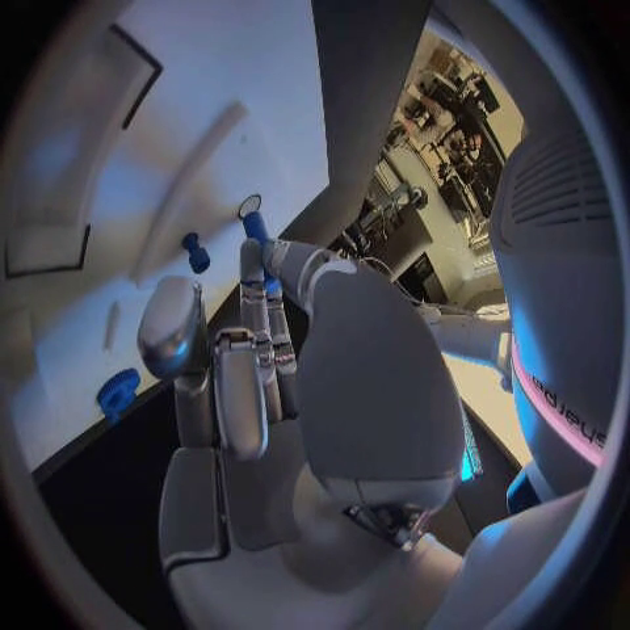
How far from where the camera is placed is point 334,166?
0.18 m

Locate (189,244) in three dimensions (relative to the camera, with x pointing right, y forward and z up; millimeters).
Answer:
(-80, 97, 37)

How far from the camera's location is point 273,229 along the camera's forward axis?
19.6 cm

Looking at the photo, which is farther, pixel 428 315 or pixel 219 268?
pixel 428 315

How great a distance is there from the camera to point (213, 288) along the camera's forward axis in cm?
19.0

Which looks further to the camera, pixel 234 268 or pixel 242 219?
pixel 234 268

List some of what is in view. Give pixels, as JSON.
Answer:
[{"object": "small blue peg", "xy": [256, 227]}]

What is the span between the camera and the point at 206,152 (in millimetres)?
66

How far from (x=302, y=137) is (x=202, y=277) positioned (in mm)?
135

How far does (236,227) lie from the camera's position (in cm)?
13.7

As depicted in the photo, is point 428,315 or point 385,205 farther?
point 385,205

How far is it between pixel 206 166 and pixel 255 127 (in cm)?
3.3

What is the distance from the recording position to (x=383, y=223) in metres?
1.29

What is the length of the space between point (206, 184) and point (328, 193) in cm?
20.4

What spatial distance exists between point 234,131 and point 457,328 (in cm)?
50.4

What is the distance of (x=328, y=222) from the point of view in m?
0.37

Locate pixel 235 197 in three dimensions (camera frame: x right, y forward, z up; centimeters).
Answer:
(-5.3, 10.8, 6.6)

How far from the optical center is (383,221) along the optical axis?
1282 millimetres
